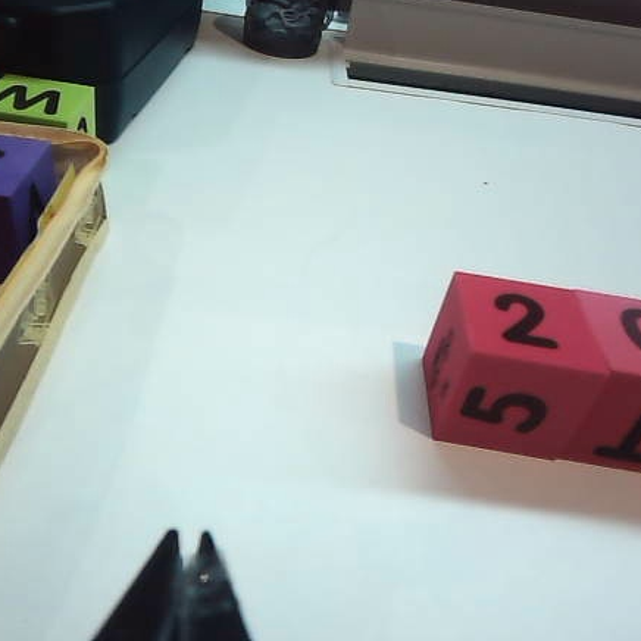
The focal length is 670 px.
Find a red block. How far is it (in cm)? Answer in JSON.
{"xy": [512, 360], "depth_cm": 24.4}
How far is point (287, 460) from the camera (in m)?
0.26
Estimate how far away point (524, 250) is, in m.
0.40
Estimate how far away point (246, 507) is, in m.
0.24
